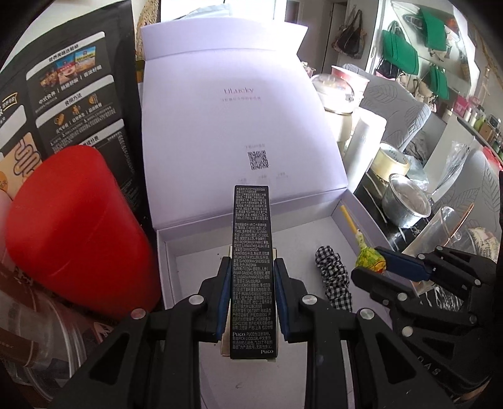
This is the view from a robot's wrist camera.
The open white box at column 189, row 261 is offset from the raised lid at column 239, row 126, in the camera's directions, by 56 millimetres to the left, 143 millimetres down and 16 millimetres forward.
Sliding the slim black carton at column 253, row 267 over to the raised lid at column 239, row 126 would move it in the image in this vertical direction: up.
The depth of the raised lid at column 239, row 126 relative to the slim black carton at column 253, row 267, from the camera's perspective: farther.
